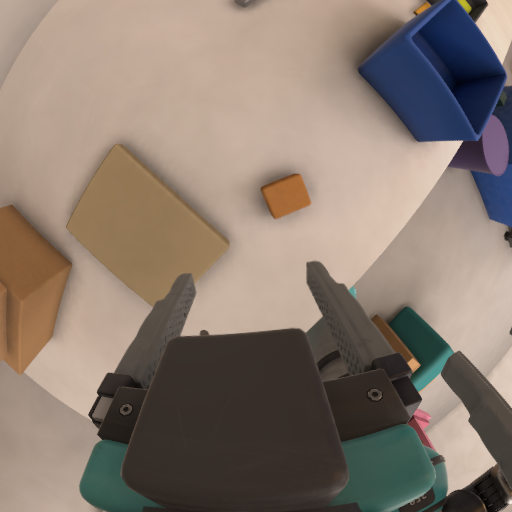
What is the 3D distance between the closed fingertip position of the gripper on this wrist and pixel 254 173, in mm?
191

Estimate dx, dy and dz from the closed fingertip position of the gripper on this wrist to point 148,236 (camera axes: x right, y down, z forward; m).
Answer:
(-0.144, -0.043, 0.136)

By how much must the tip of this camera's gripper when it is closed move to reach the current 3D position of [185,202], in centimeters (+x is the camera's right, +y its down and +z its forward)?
(-9.1, -8.9, 13.9)

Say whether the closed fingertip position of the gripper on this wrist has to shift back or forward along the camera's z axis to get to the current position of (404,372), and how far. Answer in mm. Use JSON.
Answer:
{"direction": "back", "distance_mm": 106}

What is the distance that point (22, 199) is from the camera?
0.920 feet

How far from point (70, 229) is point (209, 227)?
0.227 meters

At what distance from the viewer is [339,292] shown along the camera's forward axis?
0.392ft

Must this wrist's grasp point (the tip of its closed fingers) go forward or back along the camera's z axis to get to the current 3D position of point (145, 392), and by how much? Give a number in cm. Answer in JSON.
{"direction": "back", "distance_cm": 11.2}

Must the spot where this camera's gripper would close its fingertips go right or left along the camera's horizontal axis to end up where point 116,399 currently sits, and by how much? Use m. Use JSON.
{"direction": "left", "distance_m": 0.037}

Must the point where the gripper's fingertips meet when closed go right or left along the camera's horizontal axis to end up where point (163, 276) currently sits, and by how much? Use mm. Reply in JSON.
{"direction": "left", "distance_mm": 130}

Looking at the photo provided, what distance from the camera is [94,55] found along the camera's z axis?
21.5 cm

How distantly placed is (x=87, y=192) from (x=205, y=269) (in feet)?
0.692

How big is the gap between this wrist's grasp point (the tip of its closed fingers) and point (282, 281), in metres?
0.207

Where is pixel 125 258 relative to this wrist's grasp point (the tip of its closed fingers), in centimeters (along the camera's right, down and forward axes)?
(-18.7, -1.2, 14.4)

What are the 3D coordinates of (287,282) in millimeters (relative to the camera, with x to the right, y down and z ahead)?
(50, 42, 370)

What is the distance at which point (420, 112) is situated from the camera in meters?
0.231

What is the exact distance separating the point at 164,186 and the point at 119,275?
153mm

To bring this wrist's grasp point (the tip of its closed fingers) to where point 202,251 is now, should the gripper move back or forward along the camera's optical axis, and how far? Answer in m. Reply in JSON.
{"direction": "forward", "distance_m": 0.149}

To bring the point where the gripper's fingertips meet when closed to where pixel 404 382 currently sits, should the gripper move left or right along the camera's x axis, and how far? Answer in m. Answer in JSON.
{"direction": "right", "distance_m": 0.053}

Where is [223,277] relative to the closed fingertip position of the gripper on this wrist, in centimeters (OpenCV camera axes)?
(-4.5, 1.7, 19.2)
